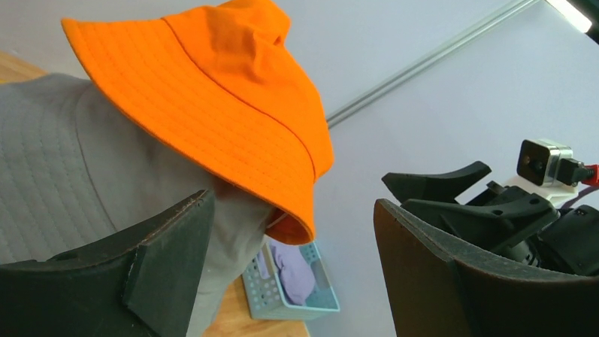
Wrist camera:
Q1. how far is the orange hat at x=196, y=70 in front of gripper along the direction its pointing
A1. Approximately 7.2 centimetres

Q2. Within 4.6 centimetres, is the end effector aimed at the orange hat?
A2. No

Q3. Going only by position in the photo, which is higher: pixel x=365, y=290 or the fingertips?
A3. The fingertips

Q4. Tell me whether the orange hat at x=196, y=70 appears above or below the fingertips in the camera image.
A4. Above

